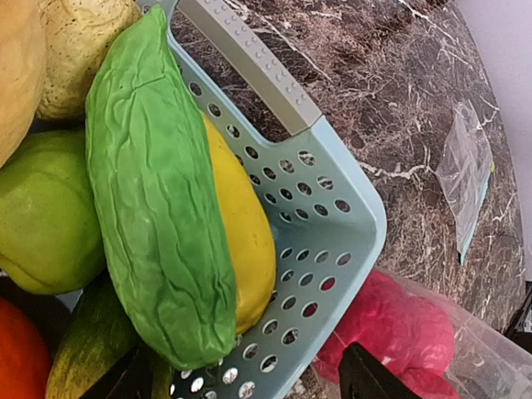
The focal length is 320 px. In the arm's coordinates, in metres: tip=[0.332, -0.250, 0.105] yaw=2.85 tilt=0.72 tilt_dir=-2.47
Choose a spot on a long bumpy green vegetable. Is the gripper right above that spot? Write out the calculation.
Long bumpy green vegetable: pixel (149, 164)
Spot straight below the gripper: (175, 311)
Error right in the image ≈ -0.030 m
Error up in the image ≈ 0.063 m
Image right, in the arm's axes = (cos(yaw), sin(yaw)) = (cos(2.85), sin(2.85)) = (-0.958, 0.287)
Image up, in the arm's axes = (-sin(yaw), cos(yaw)) = (-0.287, -0.958)
Move = error right * image right + error up * image up = -0.030 * (-0.958, 0.287) + 0.063 * (-0.287, -0.958) = (0.011, -0.069) m
Target = tip + move = (0.332, -0.250) + (0.011, -0.069) = (0.343, -0.319) m
Length of the move = sqrt(0.011^2 + (-0.069)^2) = 0.070 m
Lined up (within 0.02 m)? 0.070 >= 0.02, so no
